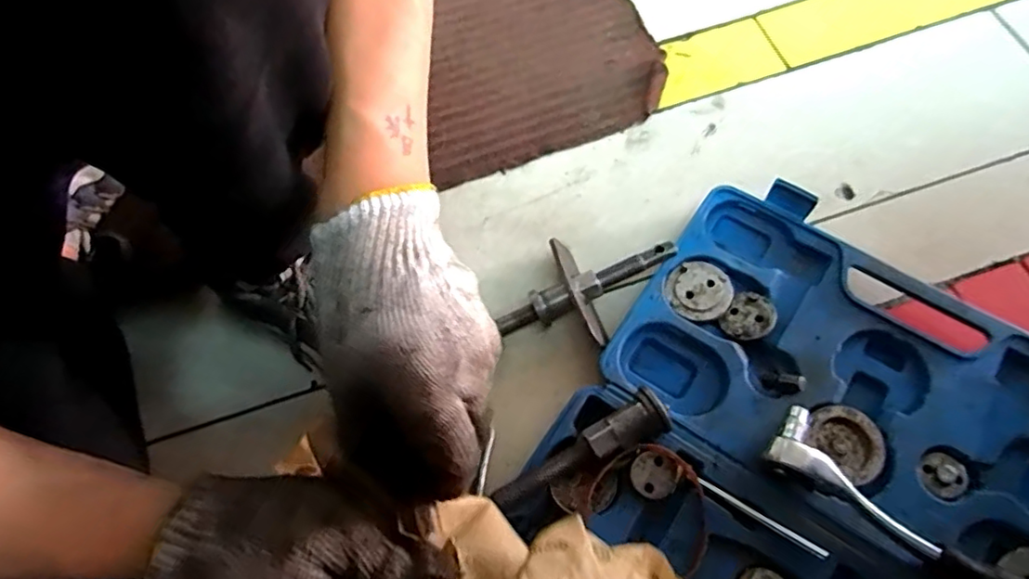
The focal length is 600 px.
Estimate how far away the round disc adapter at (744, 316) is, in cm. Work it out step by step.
Opposite edges: (718, 319), (777, 319)
Physical size ~ 4.5 cm
Size in pixels = 777 - 718 = 59 px
Distance = focal length * physical size / size in pixels = 600 * 4.5 / 59 = 45.8 cm
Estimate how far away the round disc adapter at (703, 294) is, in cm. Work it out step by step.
Opposite edges: (663, 291), (735, 292)
Physical size ~ 5.6 cm
Size in pixels = sqrt((735 - 663)**2 + (292 - 291)**2) = 72 px
Distance = focal length * physical size / size in pixels = 600 * 5.6 / 72 = 46.7 cm
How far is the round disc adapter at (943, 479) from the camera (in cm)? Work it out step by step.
Opposite edges: (918, 475), (969, 475)
Physical size ~ 3.4 cm
Size in pixels = 969 - 918 = 51 px
Distance = focal length * physical size / size in pixels = 600 * 3.4 / 51 = 40.0 cm
